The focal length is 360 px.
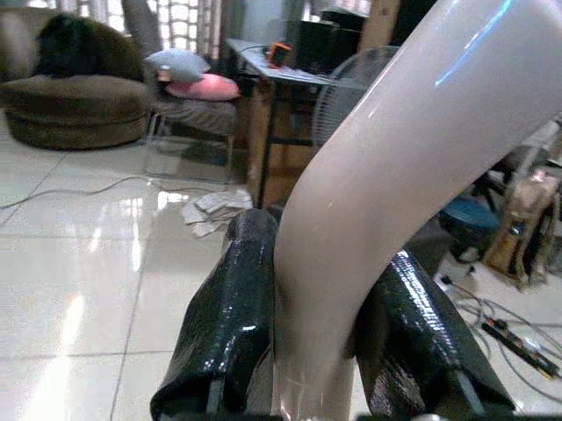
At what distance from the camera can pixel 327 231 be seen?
0.06 metres

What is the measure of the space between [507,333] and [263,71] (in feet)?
3.80

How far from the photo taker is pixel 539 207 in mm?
1347

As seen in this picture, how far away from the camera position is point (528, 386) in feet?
3.32

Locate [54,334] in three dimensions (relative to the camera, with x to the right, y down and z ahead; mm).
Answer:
(-587, 326, 921)

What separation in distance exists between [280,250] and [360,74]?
939mm

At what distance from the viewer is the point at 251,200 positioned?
4.870 ft

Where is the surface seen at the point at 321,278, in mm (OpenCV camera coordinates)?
(7, 12, 64)

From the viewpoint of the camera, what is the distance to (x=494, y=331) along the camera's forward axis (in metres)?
1.16

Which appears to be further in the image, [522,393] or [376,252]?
[522,393]

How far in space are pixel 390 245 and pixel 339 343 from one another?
24mm

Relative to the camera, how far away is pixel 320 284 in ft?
0.21

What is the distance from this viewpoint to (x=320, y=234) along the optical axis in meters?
0.06

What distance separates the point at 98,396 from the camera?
0.82 metres

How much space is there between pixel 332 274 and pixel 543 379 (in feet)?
4.36

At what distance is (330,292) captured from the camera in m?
0.07

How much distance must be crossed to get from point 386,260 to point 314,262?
0.042ft

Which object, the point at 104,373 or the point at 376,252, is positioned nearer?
the point at 376,252

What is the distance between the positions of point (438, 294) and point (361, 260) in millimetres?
15

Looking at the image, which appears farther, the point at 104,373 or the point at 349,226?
the point at 104,373

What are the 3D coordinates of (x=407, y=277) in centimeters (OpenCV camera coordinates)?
(2.2, 1.2, 6.2)
